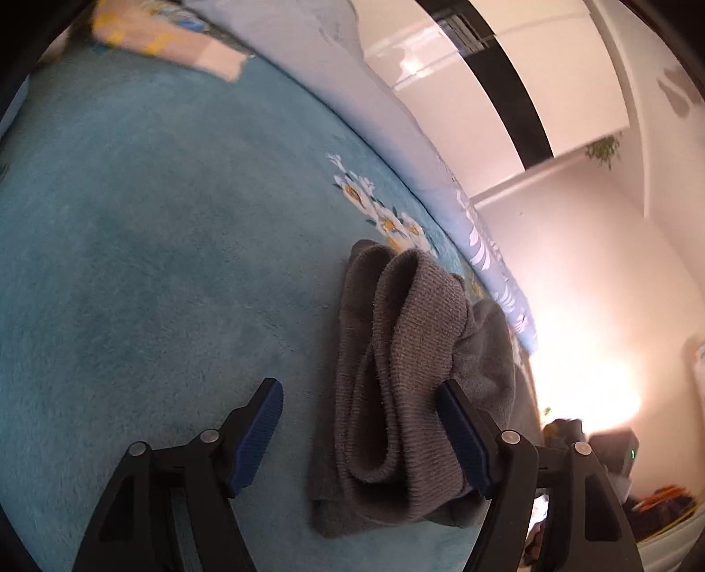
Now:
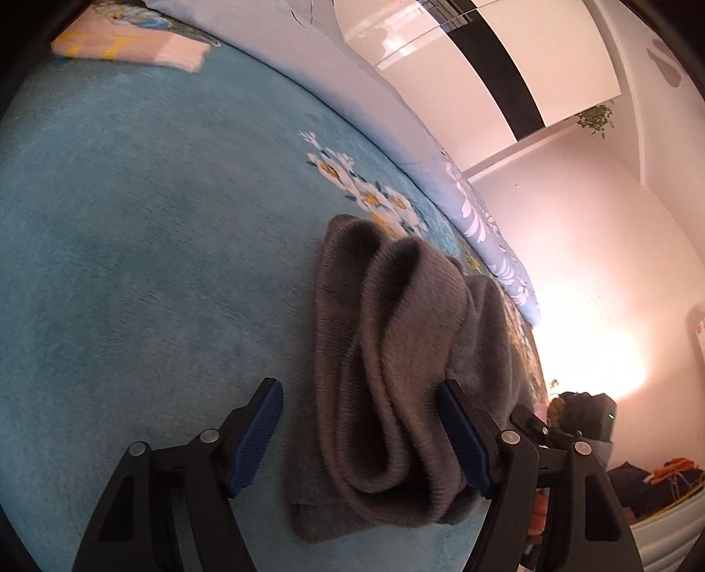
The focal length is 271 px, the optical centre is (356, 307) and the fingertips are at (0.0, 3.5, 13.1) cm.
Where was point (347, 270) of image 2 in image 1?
[366, 292]
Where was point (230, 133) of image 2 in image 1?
[266, 148]
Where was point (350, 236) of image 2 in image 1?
[369, 261]
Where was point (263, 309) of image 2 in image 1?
[298, 322]
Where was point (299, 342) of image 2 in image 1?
[326, 354]
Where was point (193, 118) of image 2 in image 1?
[232, 130]
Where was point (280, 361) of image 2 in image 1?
[310, 371]
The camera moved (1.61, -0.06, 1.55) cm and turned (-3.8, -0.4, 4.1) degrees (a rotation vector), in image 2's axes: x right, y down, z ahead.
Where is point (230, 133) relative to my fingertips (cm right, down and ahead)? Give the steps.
Same point in image 1: (266, 148)
Lens distortion: too large to triangulate
Depth by eye ≈ 15.7 cm
Right of the camera ≈ -9.6 cm
Down from the camera ≈ -13.2 cm
From the fingertips = (right, down, depth) − fingertips = (-9.6, -13.2, 15.7) − (0.0, 3.5, 13.1) = (-9.6, -16.7, 2.6) cm
Between the fingers? no
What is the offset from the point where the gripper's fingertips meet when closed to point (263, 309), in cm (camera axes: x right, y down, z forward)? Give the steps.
Same point in image 1: (298, 322)
Lens distortion: small
Without the rotation = (298, 322) rotated by (3.8, 0.4, -4.1) degrees = (301, 308)
Parallax in x = 301 − 263 = 38 px
Pixels from centre = 301 − 356 = -55 px
Depth = (focal length × move right − pixels from centre × move ahead) ÷ parallax = (271 × 1.61 − (-55) × 1.55) ÷ 38 = (436.31 − (-85.25)) ÷ 38 = 521.56 ÷ 38 = 13.7 cm
Right of the camera ≈ -4.9 cm
Down from the camera ≈ 0.2 cm
From the fingertips = (right, down, depth) − fingertips = (-4.9, 0.2, 13.7) − (0.0, 3.5, 13.1) = (-4.9, -3.3, 0.6) cm
Between the fingers? no
